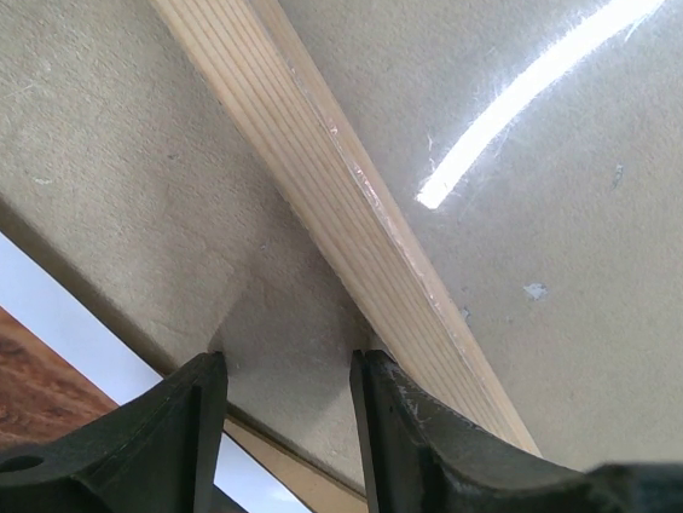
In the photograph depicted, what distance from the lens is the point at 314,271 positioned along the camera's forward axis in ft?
0.459

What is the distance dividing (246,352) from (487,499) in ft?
0.363

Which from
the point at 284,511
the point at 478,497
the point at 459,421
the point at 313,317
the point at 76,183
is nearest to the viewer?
the point at 478,497

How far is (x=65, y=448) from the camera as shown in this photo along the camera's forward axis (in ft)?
0.250

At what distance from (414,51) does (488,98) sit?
22 mm

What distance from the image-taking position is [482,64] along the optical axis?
4.85 inches

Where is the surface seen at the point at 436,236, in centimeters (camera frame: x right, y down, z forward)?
(2.5, -0.5, 14.0)

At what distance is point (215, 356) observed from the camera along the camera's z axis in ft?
0.438

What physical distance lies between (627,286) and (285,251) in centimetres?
9.9

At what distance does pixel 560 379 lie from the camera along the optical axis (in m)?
0.164

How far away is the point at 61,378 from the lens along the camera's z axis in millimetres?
141

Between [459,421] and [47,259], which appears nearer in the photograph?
[459,421]

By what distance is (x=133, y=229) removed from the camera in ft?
0.425

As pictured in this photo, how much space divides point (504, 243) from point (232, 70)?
0.083 metres

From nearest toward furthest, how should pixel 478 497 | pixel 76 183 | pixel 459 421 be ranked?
pixel 478 497 < pixel 459 421 < pixel 76 183

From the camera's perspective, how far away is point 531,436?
0.566 feet

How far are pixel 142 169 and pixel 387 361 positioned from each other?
77mm

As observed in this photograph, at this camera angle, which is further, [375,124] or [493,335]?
[493,335]

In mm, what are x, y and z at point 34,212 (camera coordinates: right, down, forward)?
(-76, -11, 125)

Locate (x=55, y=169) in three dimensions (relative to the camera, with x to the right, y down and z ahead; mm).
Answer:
(-69, -21, 122)

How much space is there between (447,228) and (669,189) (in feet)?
0.197

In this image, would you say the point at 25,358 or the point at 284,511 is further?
the point at 284,511

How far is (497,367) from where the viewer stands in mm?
160
